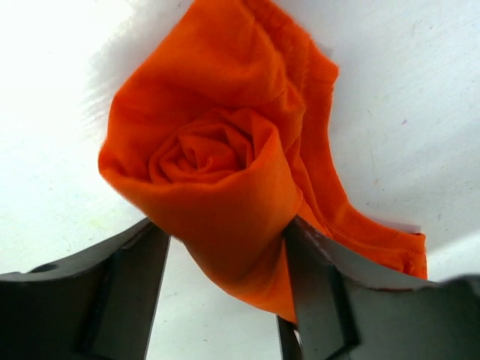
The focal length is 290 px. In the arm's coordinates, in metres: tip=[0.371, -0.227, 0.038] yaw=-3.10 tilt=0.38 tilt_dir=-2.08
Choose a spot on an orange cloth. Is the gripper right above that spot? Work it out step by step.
Orange cloth: pixel (215, 146)
Where the gripper would land: (227, 216)
Gap right in the picture ≈ -0.004 m
Gap up in the picture ≈ 0.040 m
Picture right, in the arm's axes = (cos(yaw), sin(yaw)) = (cos(-3.10), sin(-3.10)) = (-0.999, -0.042)
Picture up, in the arm's axes = (-sin(yaw), cos(yaw)) = (0.042, -0.999)
Move = gap right · picture right + gap up · picture up = -0.004 · (-0.999, -0.042) + 0.040 · (0.042, -0.999) = (0.006, -0.040) m
New position = tip + move = (0.371, -0.227) + (0.006, -0.040) = (0.377, -0.267) m
Length of the move = √(0.006² + (-0.040)²) = 0.040 m
Lined up (within 0.02 m)? 0.040 ≥ 0.02, so no
